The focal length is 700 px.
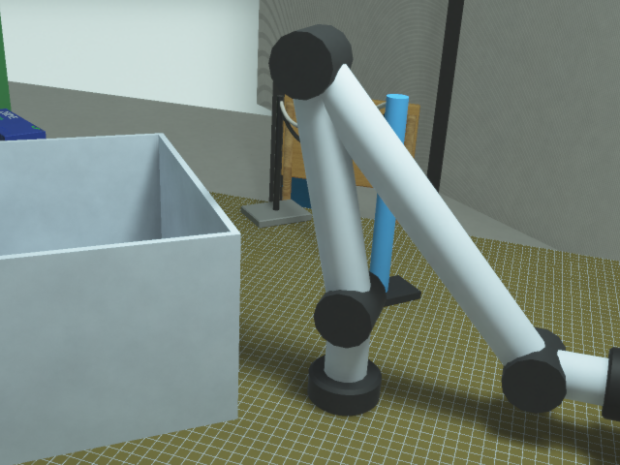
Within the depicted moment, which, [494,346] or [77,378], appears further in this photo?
[494,346]

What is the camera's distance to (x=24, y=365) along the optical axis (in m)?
0.648

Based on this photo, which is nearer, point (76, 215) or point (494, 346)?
point (494, 346)

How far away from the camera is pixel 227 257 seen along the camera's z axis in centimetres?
68.6

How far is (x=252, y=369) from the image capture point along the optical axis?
85.6cm

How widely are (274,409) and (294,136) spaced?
55.0cm

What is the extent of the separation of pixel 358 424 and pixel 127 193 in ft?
1.570

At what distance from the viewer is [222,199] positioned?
1.395 metres

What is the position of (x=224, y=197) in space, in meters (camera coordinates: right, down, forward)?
(-0.172, -0.071, 1.406)

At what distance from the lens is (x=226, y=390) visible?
2.451 ft

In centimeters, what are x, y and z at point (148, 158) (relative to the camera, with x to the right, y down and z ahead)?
(-23.1, -10.6, 100.1)

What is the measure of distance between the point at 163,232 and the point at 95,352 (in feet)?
1.264

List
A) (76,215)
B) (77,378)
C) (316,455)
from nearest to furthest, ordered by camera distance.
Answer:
(77,378) → (316,455) → (76,215)

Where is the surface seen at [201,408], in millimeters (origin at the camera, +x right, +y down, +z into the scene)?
(-116, 186, 743)

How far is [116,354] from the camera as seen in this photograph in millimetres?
680

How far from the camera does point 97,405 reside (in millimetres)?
694

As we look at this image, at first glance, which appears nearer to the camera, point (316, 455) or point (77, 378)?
point (77, 378)

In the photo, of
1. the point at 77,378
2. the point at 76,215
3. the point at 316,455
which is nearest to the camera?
the point at 77,378

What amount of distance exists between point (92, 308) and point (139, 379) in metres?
0.095

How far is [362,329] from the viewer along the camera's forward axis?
0.737 metres

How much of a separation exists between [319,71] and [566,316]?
1.928 ft

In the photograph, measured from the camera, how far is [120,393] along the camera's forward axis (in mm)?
699

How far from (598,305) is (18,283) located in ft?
2.704
